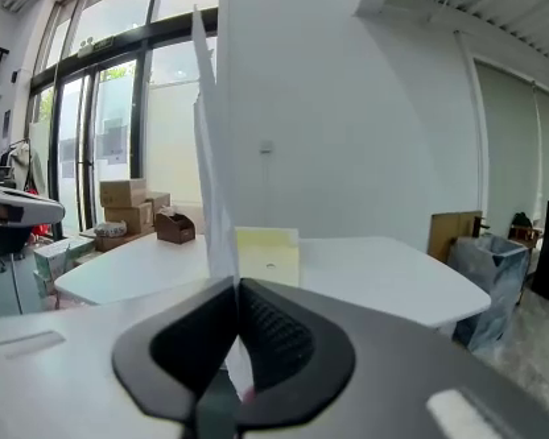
**How much distance separates the camera from the folder seen at (x=269, y=251)?**
I'd say 76.5 cm.

**How much further from the camera does point (x=64, y=198) appear to be than point (x=287, y=30)?**
My estimate is 65.7 cm.

**depth from camera for point (x=323, y=53)**
Point (x=323, y=53) sits about 117.3 cm away.

**So how far away from us is point (x=169, y=211) in this picture?**
Roughly 82.6 cm from the viewpoint.

